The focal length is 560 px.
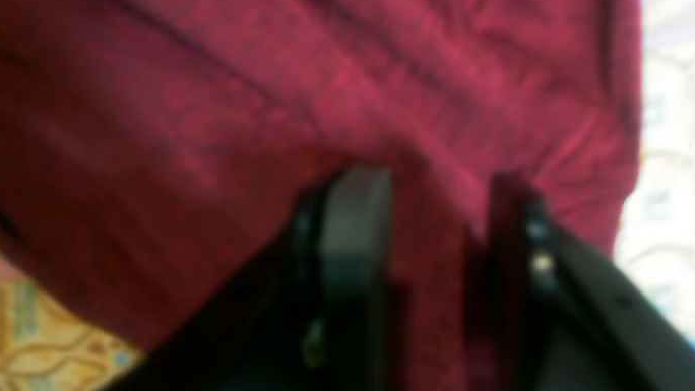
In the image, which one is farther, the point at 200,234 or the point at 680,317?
the point at 680,317

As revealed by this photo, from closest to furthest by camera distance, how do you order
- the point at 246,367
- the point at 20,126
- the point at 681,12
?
the point at 246,367 → the point at 20,126 → the point at 681,12

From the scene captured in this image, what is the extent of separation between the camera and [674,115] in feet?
0.513

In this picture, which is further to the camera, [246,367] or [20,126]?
[20,126]

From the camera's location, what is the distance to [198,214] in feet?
0.410

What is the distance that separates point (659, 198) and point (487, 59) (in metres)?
0.073

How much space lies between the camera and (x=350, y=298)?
0.088 meters

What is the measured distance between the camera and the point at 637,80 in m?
0.135

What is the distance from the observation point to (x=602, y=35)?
0.136m

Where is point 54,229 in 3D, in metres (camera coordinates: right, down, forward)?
(-0.058, 0.007, 0.122)

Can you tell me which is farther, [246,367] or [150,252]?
[150,252]

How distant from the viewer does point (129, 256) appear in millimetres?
123

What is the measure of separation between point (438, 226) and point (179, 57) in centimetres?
6.7

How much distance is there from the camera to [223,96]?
4.98 inches

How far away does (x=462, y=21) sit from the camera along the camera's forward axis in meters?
0.131

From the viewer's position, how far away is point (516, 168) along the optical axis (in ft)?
0.439

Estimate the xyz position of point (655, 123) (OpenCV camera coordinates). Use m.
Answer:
(0.091, -0.022, 0.155)

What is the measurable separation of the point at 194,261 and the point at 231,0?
55mm

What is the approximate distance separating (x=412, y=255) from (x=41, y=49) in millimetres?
86

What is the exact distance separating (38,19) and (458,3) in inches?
3.39

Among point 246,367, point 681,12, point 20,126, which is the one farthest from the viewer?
point 681,12

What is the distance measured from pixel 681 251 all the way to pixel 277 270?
133mm

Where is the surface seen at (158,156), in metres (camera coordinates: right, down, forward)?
(-0.038, -0.007, 0.124)
